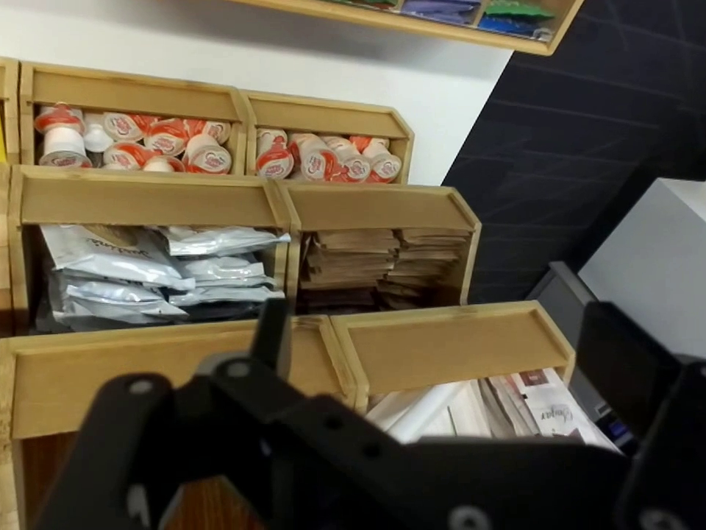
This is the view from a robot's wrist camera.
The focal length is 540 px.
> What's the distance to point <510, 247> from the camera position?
2240 mm.
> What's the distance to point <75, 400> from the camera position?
229 mm.
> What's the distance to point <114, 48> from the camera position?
409 mm.
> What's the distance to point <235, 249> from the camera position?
313 mm.
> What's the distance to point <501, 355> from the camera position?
339 mm.
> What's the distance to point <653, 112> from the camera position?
1917 mm.
